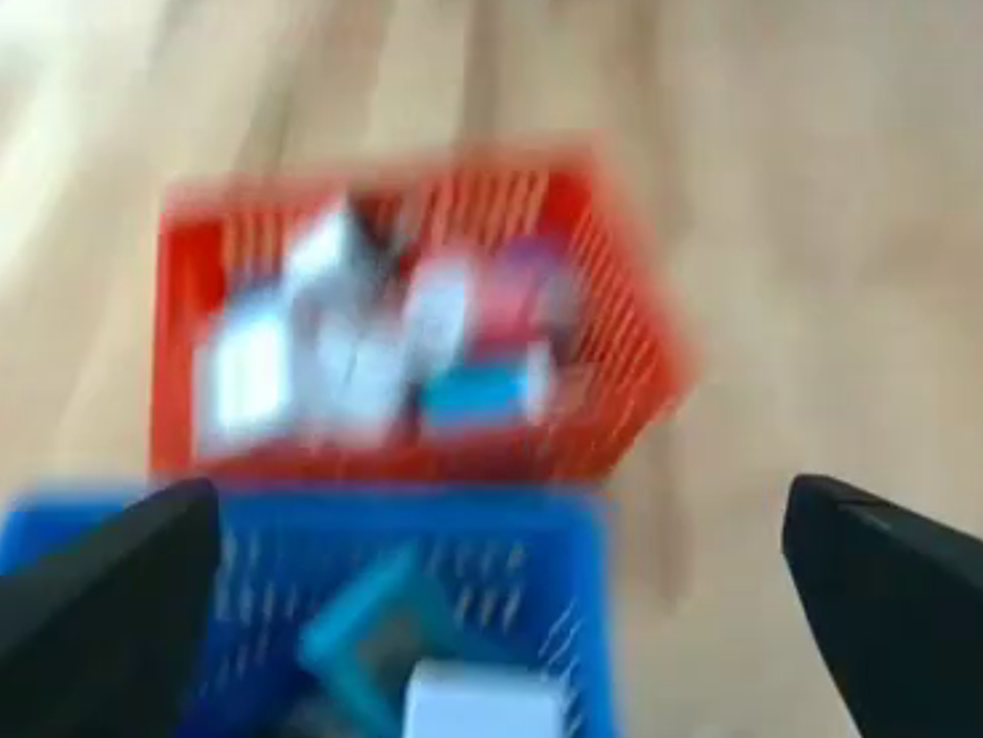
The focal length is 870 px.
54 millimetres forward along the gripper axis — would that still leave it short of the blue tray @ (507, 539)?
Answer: yes
